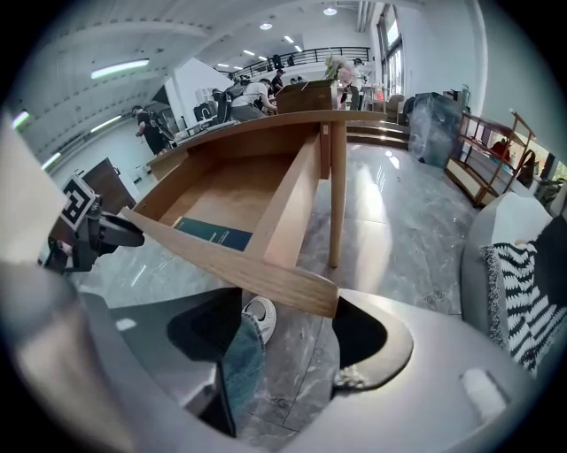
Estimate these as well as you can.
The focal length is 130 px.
Q: I want to know how far the spot at pixel 207,277 is from the spot at pixel 271,142. [cm]
A: 54.2 cm
Q: From the spot at pixel 346,118, how far is the spot at pixel 353,181, in cm?
A: 80.1 cm
Q: How far away from the viewer does the spot at pixel 349,146 sit, in cm?
A: 148.1 cm
Q: Give me the depth of the spot at pixel 271,142. [cm]
A: 29.0 cm
Q: Which object, the spot at pixel 353,181 or the spot at pixel 207,277, has more distance to the camera?
A: The spot at pixel 353,181
Q: What distance separates the spot at pixel 369,217 from the camera, in cm?
A: 59.0 cm
Q: How much farther from the viewer is the spot at pixel 211,111 than the spot at pixel 346,118, in cm?
A: 243.7 cm
Q: Distance between the spot at pixel 211,111 and the spot at pixel 369,217 please
[cm]
A: 426.6 cm
